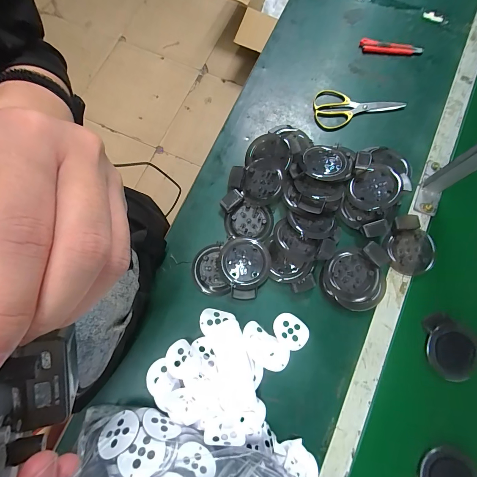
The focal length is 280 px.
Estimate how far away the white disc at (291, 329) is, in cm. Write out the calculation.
Edges: (276, 317), (304, 345)
Real size parallel to the image plane ~ 6.8 cm
Size in pixels = sqrt((304 - 276)**2 + (345 - 317)**2) = 40 px
Distance from the camera = focal length * real size / size in pixels = 280 * 6.8 / 40 = 47.6 cm
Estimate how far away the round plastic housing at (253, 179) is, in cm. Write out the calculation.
Edges: (228, 181), (284, 181)
Real size parallel to the image plane ~ 10.7 cm
Size in pixels = 284 - 228 = 56 px
Distance from the camera = focal length * real size / size in pixels = 280 * 10.7 / 56 = 53.5 cm
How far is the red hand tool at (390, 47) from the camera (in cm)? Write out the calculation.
Edges: (358, 45), (423, 50)
Real size parallel to the image plane ~ 14.2 cm
Size in pixels = sqrt((423 - 358)**2 + (50 - 45)**2) = 65 px
Distance from the camera = focal length * real size / size in pixels = 280 * 14.2 / 65 = 61.2 cm
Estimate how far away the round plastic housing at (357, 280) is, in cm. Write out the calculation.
Edges: (369, 242), (369, 310)
Real size parallel to the image plane ~ 11.5 cm
Size in pixels = 310 - 242 = 68 px
Distance from the camera = focal length * real size / size in pixels = 280 * 11.5 / 68 = 47.4 cm
